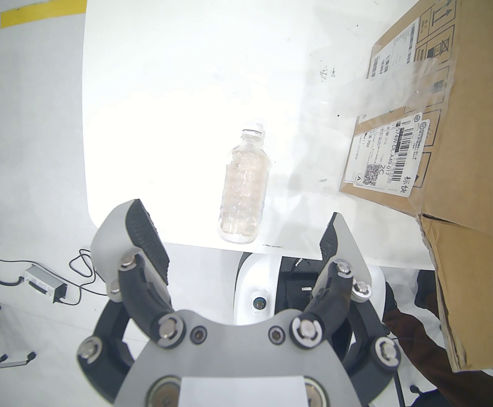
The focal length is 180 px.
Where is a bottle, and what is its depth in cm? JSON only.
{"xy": [249, 164], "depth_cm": 26.4}
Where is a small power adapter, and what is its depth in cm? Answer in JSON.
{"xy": [45, 283], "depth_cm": 105.1}
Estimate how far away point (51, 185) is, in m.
0.991
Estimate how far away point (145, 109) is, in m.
0.303
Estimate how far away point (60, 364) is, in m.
1.273
